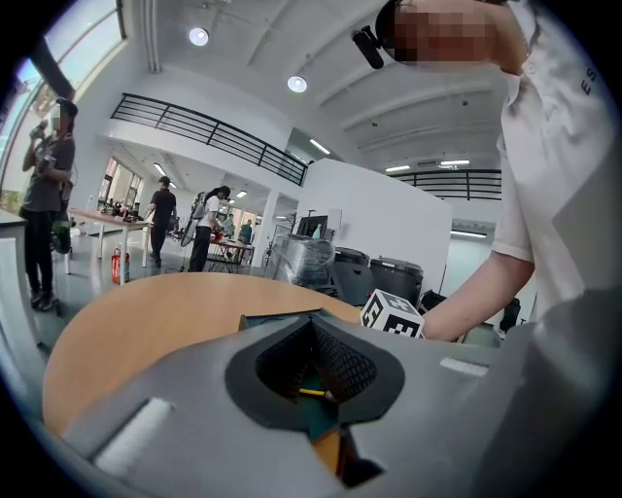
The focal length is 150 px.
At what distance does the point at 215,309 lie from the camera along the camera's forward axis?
14.92 inches

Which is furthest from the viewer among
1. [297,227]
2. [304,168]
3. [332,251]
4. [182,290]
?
[304,168]

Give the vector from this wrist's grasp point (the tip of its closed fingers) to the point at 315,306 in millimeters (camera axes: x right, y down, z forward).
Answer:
(12, 218, 521)

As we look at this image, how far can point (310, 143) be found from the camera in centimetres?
519.0

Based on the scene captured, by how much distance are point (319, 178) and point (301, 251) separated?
3244 mm

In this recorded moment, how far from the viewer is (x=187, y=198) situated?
506.1 centimetres

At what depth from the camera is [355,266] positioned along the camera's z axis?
1.08 metres

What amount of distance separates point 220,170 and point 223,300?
4.04m

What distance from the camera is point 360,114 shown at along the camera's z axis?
13.476 ft

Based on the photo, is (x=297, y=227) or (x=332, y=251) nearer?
(x=332, y=251)

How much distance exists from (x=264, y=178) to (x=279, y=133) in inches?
64.70

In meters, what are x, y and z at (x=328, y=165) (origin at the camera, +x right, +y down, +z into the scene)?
(0.487, -2.187, 3.666)

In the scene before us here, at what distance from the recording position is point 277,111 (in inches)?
140.96

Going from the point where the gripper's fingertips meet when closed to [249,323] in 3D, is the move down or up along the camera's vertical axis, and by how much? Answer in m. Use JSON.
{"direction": "down", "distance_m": 0.102}

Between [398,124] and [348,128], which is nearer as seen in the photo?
[398,124]

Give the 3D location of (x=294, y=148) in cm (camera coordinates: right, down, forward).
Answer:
(-66.9, -411.0, 545.2)

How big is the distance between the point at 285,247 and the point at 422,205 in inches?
80.95

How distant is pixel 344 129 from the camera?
5.02 metres

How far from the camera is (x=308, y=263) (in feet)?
4.43

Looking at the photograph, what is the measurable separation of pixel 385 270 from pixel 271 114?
5192 mm

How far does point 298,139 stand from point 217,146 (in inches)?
128.49

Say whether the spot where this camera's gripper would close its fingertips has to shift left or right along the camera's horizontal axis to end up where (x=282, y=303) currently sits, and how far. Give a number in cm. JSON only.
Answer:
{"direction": "left", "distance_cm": 12.7}

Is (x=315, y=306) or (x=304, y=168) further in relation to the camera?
(x=304, y=168)

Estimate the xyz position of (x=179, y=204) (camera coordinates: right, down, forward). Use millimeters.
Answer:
(-5602, -1780, 4883)

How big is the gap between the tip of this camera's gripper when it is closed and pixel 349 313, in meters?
0.62

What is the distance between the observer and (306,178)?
14.347ft

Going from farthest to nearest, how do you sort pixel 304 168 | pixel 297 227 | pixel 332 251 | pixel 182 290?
1. pixel 304 168
2. pixel 297 227
3. pixel 332 251
4. pixel 182 290
